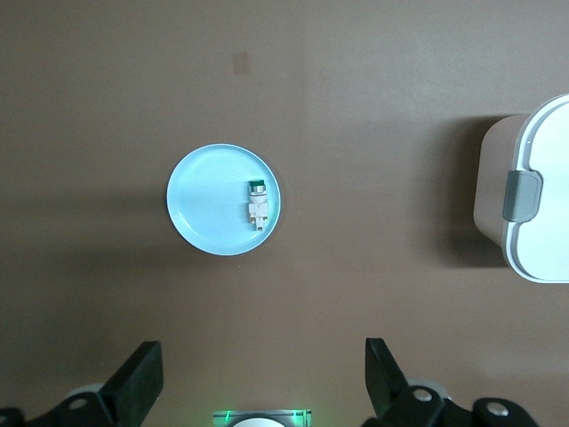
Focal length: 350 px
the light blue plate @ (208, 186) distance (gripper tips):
43 cm
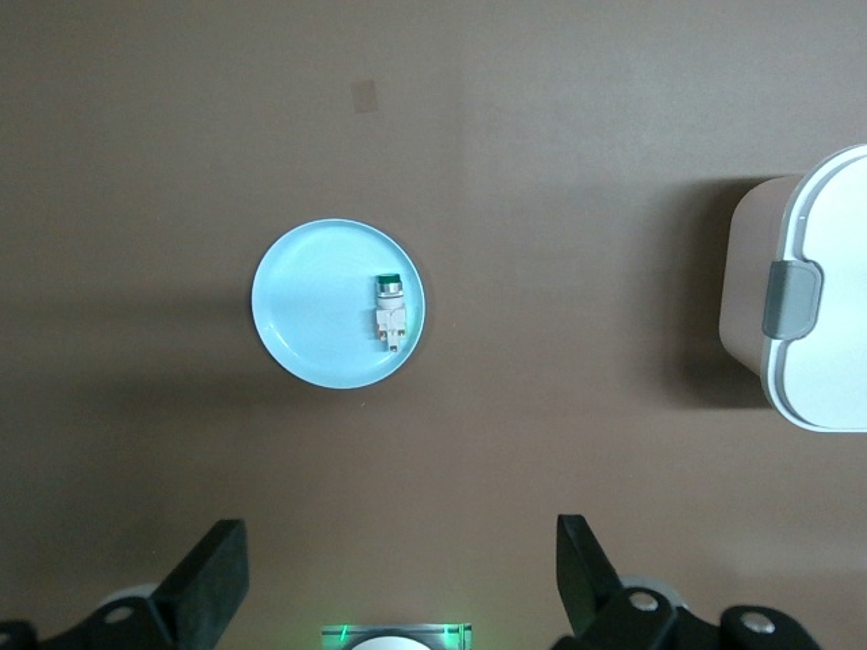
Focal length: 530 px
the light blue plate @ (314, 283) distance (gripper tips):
44 cm
